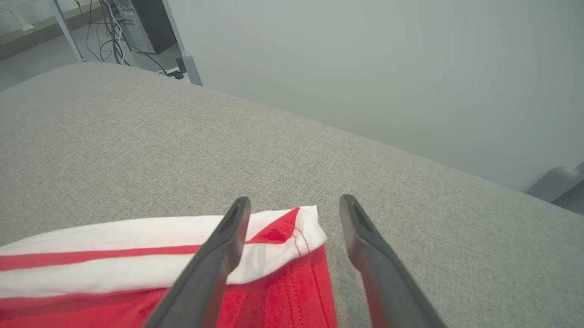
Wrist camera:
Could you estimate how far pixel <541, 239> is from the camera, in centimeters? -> I'd estimate 15.5 cm.
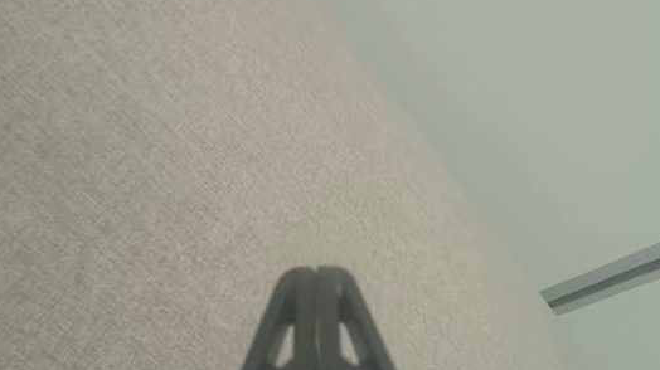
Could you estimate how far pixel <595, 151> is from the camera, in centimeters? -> I'd estimate 86.0 cm.
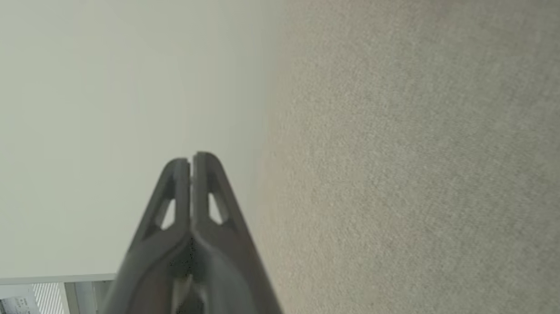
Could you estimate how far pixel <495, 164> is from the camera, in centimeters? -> I'd estimate 19.2 cm.
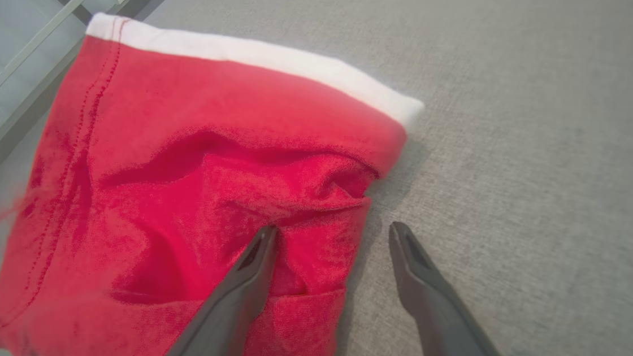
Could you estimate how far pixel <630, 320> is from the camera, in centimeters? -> I'd estimate 7.2 cm.
